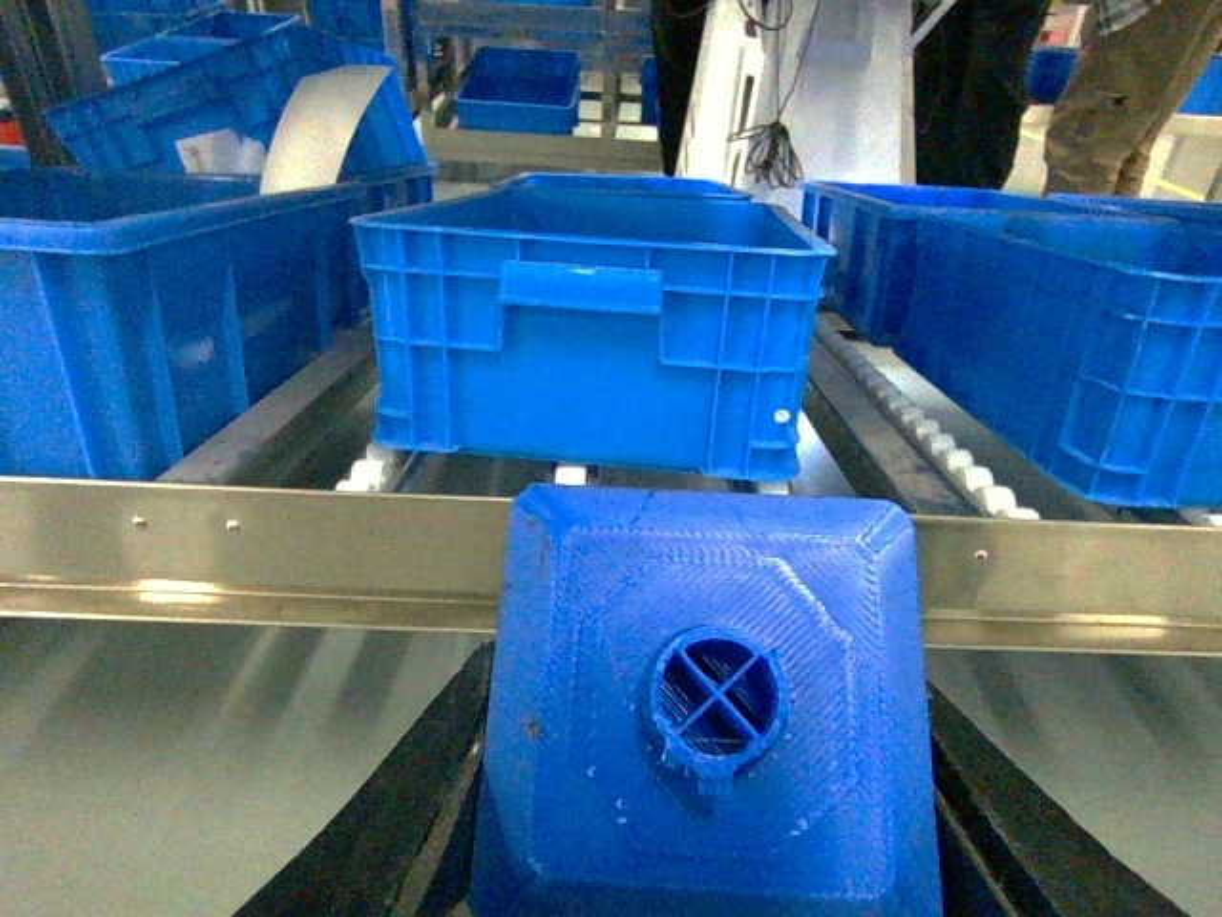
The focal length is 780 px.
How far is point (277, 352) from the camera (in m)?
0.650
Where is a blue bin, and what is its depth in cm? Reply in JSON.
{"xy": [562, 325], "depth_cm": 51.1}
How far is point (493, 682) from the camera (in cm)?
7.5
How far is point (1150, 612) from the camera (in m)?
0.517
